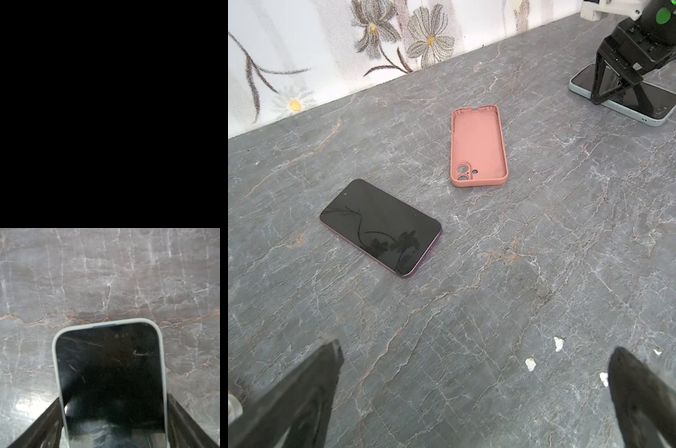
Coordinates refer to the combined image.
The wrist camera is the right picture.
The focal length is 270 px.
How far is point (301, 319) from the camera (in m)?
0.272
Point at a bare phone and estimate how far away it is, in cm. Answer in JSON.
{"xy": [380, 226], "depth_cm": 31.5}
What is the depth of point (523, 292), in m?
0.264
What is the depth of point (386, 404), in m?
0.224
